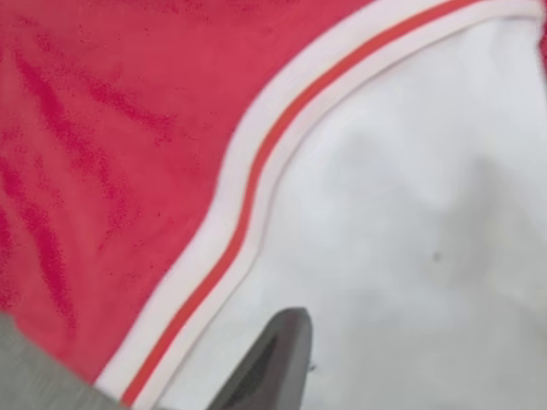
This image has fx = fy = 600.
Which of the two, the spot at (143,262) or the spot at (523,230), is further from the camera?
The spot at (143,262) sits farther back.
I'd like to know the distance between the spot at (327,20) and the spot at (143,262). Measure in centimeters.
About 7.8 cm, straight-line.
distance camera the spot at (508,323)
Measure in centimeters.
Approximately 12.8 cm.
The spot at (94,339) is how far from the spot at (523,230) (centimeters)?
Straight line: 11.2 cm.
